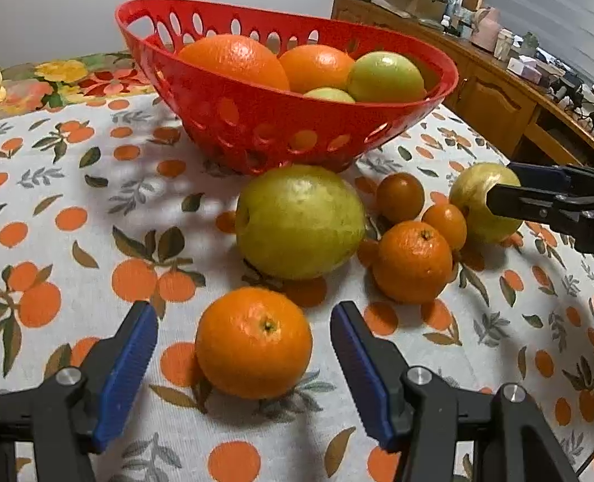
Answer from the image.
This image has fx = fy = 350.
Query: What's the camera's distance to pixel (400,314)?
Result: around 18.7 cm
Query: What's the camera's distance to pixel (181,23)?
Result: around 24.9 cm
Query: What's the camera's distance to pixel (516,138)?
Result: around 118.3 cm
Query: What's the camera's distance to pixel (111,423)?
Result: around 6.6 cm
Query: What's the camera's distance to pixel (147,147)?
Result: around 23.8 cm
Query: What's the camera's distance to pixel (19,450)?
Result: around 8.7 cm
